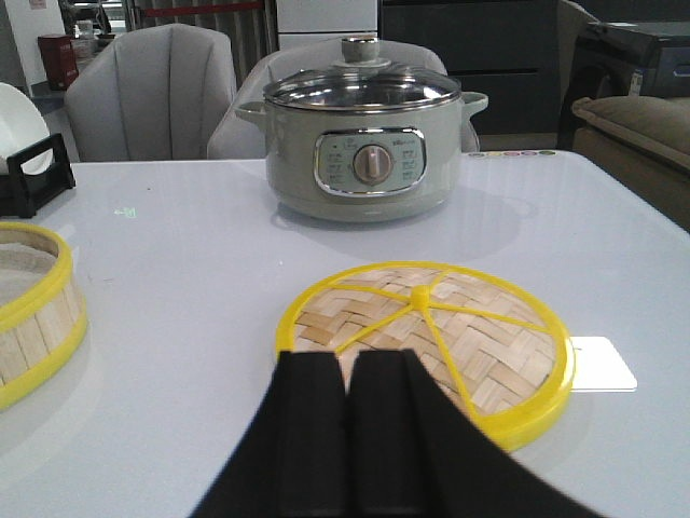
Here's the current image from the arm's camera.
the spot at (x=418, y=408) distance from the spot at (x=104, y=390) (inches) ... 14
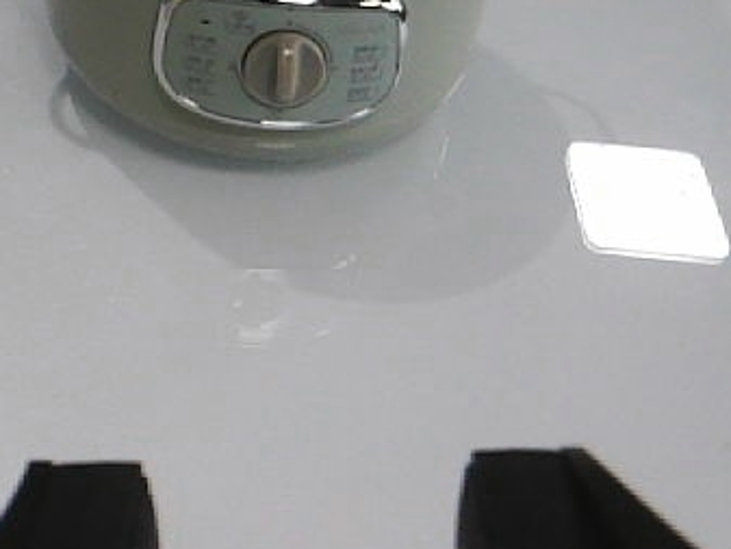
the spot at (x=372, y=545) distance from the spot at (x=109, y=250) (inches) ... 8
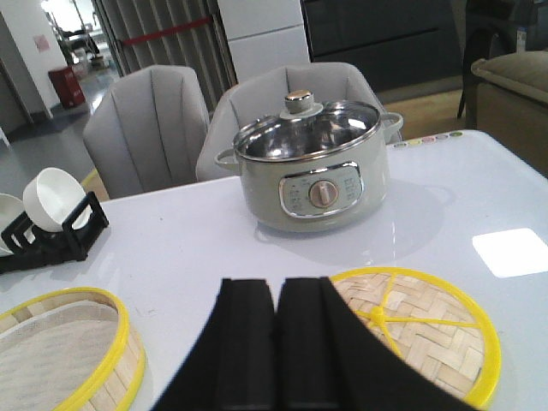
the spot at (x=45, y=368) distance from the spot at (x=84, y=199) (inches) ... 14
